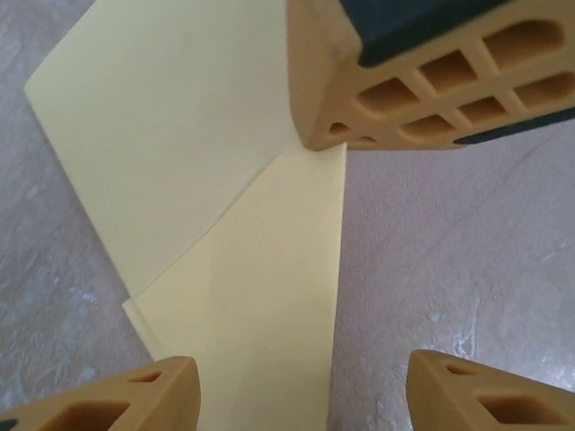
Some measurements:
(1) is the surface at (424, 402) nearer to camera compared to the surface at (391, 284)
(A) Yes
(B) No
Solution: A
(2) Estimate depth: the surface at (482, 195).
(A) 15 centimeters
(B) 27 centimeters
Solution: A
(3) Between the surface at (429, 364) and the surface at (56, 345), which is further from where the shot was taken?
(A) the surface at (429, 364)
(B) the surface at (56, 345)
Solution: B
